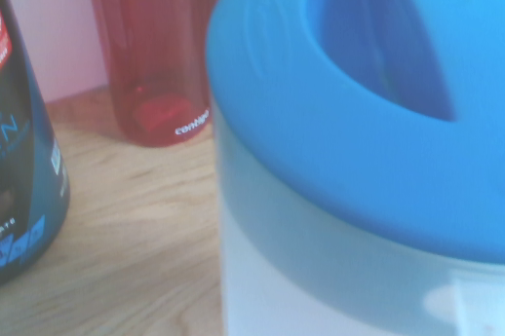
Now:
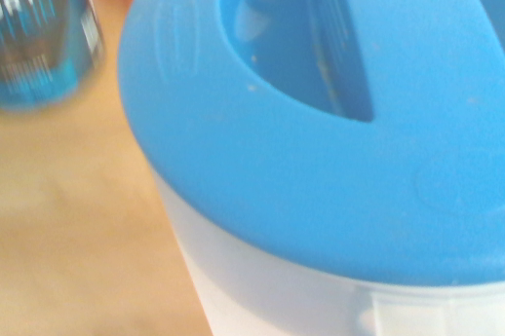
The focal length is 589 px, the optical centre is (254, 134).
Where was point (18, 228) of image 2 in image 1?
out of view
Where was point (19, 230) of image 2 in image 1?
out of view
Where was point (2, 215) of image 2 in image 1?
out of view
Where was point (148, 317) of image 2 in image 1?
out of view
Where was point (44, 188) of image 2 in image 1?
out of view
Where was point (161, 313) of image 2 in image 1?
out of view
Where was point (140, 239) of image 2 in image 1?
out of view
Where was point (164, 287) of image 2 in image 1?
out of view
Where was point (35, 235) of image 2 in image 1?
out of view
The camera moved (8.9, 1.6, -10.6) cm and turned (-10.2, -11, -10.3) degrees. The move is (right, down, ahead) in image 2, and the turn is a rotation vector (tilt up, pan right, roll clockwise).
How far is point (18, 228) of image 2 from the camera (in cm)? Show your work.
Same point in image 1: out of view, so can't triangulate
Depth ≈ 44.5 cm
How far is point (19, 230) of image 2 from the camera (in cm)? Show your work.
Same point in image 1: out of view, so can't triangulate
Depth ≈ 44.5 cm
